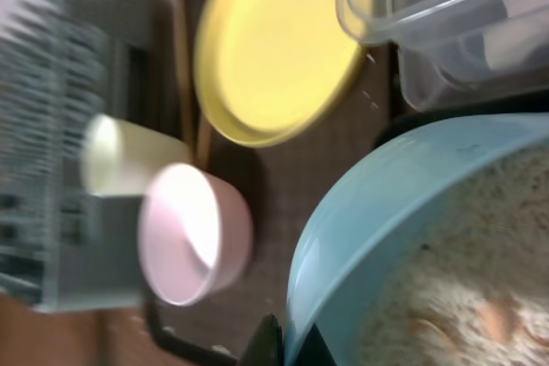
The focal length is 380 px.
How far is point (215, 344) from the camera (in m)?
0.351
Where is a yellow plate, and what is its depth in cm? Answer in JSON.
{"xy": [279, 56], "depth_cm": 31.7}
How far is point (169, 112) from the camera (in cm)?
43.5
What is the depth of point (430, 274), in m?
0.134
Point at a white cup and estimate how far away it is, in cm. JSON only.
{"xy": [128, 151], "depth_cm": 33.2}
